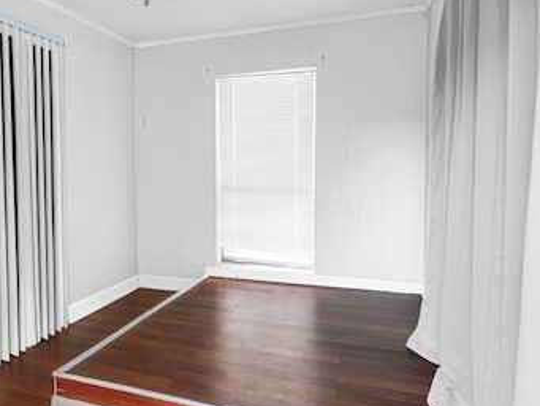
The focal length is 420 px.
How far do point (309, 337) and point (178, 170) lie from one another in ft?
7.53

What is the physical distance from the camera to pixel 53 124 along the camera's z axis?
3080 mm

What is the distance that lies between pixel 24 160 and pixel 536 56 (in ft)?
9.36

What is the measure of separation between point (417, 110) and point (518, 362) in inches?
119

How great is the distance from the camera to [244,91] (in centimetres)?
433

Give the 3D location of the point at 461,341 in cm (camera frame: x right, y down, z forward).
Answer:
(89, 66, 227)

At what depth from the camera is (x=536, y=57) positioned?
149 centimetres

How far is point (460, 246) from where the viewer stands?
233cm

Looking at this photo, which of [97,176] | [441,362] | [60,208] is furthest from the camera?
[97,176]

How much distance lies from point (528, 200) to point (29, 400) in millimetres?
2562

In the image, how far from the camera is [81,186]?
360cm

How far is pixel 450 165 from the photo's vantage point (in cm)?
255

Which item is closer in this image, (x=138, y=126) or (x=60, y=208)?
(x=60, y=208)

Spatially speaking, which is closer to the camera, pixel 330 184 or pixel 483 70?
pixel 483 70

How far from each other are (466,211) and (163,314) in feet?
7.37

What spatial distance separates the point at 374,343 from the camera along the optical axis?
3.02 meters

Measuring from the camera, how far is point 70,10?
3.31 metres

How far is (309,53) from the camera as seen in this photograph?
413cm

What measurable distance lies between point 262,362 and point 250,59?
2896 millimetres

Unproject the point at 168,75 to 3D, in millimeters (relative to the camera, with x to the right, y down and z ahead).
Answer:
(-1110, -1377, 4398)

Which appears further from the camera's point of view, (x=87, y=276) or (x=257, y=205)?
(x=257, y=205)

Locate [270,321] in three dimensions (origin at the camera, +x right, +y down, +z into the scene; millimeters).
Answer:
(-31, 899, 3312)

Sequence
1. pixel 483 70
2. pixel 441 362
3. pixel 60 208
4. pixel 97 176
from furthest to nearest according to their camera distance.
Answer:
pixel 97 176, pixel 60 208, pixel 441 362, pixel 483 70
